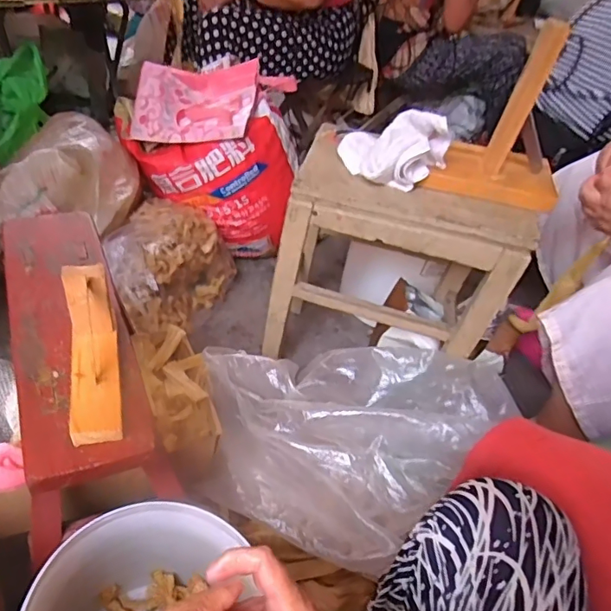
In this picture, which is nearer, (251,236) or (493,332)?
(493,332)

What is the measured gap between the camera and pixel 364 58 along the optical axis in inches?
61.62

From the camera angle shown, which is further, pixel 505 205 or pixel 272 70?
pixel 272 70

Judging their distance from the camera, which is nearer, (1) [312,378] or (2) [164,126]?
(1) [312,378]

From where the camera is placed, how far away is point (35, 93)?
1.20 m

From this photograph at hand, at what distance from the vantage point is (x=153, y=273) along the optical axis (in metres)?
1.04

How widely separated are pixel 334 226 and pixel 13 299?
46.9cm

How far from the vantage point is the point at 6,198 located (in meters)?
0.84

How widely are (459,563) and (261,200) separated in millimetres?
879

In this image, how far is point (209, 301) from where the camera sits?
1133 millimetres

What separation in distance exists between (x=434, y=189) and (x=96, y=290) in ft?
1.77

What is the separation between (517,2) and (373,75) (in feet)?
2.32

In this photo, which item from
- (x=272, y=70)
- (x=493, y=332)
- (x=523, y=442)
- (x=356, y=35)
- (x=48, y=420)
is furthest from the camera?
(x=356, y=35)

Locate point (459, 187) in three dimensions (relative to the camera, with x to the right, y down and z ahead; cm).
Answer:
(21.8, -16.8, 79.2)

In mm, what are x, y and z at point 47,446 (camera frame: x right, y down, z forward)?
(-229, 124, 401)

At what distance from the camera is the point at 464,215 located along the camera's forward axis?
0.75 meters

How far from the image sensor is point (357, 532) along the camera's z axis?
682 millimetres

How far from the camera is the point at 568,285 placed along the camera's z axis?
88.3 cm

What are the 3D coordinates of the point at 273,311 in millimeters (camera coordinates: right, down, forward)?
(-64, 16, 910)

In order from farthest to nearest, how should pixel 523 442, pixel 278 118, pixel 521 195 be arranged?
pixel 278 118, pixel 521 195, pixel 523 442

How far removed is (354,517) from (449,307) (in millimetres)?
513

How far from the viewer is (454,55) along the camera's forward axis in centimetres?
168.0

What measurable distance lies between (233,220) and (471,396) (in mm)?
639
